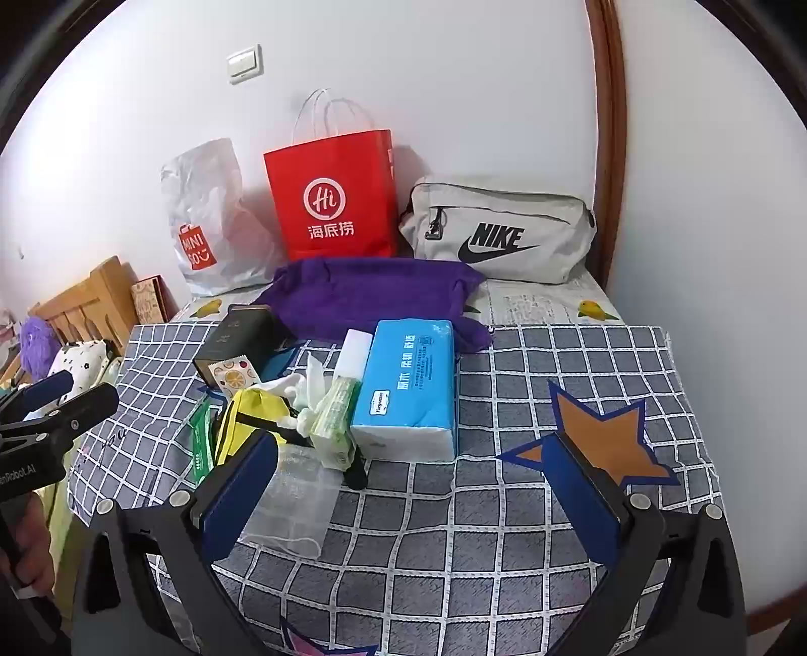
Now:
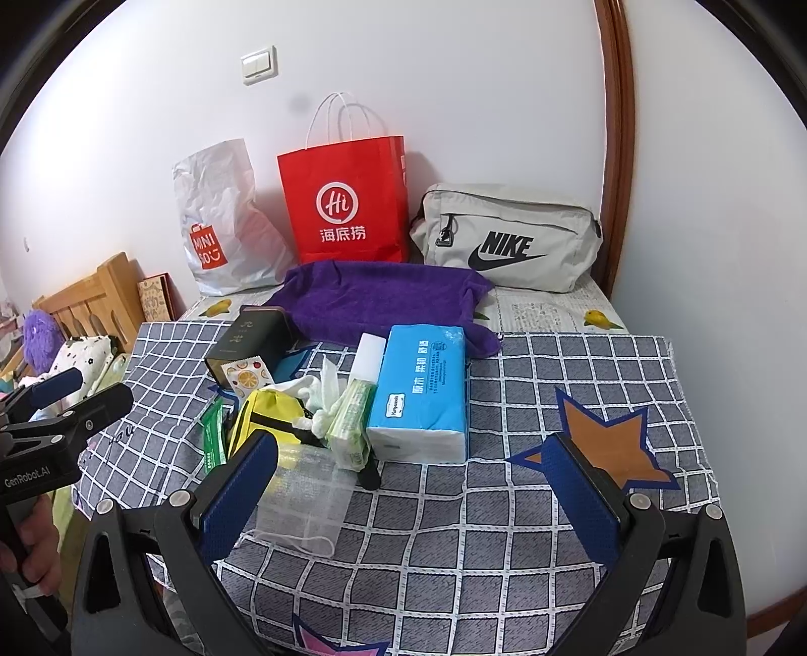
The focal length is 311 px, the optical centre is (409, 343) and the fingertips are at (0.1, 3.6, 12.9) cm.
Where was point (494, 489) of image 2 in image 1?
[483, 488]
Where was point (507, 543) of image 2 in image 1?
[498, 544]
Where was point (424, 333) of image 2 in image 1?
[411, 328]
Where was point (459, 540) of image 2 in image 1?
[447, 542]
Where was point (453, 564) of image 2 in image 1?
[441, 566]
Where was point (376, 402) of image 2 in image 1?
[360, 400]
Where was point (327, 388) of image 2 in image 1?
[313, 386]
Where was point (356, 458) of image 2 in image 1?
[341, 457]
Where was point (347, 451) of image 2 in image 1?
[331, 450]
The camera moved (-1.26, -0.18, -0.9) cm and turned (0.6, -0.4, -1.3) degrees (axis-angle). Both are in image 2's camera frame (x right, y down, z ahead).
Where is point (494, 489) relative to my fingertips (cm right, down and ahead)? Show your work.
In image 1: (483, 488)
Lens distortion: too large to triangulate
Depth by eye ≈ 24.6 cm
Right of the camera ≈ 7.4 cm
Down from the camera ≈ 12.9 cm
Offset = (right, down, depth) - fingertips = (7.4, 12.9, 24.6) - (0.1, 3.6, 12.9) = (7.3, 9.3, 11.7) cm
Between the fingers? no
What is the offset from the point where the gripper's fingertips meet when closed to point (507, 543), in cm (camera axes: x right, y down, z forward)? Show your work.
In image 1: (498, 544)
Lens distortion: too large to triangulate
Depth by eye ≈ 21.0 cm
Right of the camera ≈ 8.1 cm
Down from the camera ≈ 16.6 cm
Offset = (right, down, depth) - fingertips = (8.1, 16.6, 21.0) - (0.1, 3.6, 12.9) = (8.0, 13.0, 8.1) cm
Between the fingers? no
